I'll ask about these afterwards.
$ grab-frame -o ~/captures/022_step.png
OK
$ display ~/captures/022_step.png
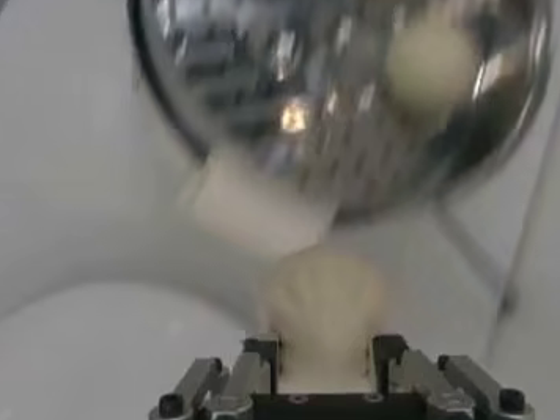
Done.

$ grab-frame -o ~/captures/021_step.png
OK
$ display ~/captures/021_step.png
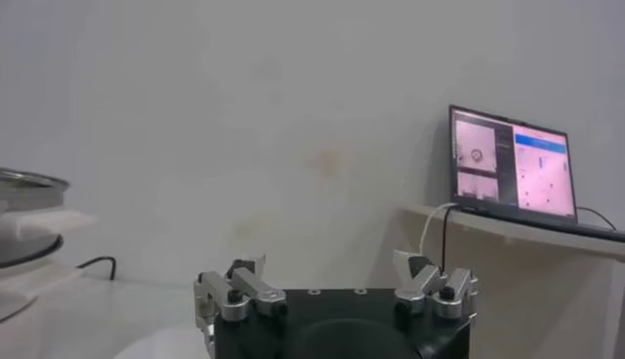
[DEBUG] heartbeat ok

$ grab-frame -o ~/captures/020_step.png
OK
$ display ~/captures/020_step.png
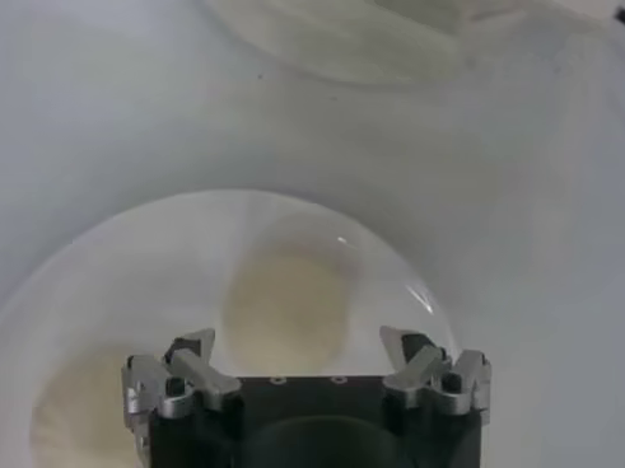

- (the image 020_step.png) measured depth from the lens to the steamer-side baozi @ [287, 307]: 27.1 cm
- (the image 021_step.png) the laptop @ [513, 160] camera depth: 82.5 cm
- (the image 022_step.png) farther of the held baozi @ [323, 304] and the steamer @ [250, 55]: the steamer
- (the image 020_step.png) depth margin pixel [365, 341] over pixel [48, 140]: 5.1 cm
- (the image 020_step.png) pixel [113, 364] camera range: 24.0 cm
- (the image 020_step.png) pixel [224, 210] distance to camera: 24.5 cm
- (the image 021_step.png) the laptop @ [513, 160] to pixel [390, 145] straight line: 32.6 cm
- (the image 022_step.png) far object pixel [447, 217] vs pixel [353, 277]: pixel [447, 217]
